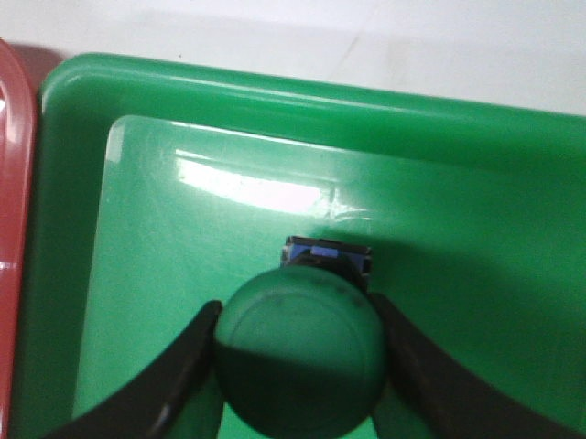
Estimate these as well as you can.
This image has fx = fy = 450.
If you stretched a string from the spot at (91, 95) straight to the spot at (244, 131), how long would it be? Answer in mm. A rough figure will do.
Best guess: 64 millimeters.
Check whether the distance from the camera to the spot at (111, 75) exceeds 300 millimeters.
No
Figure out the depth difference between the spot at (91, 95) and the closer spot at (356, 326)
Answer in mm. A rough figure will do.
92 millimeters.
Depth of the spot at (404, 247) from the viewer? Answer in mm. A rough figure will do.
The depth is 185 millimeters.
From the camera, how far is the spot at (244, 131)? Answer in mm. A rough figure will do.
Depth: 193 millimeters.
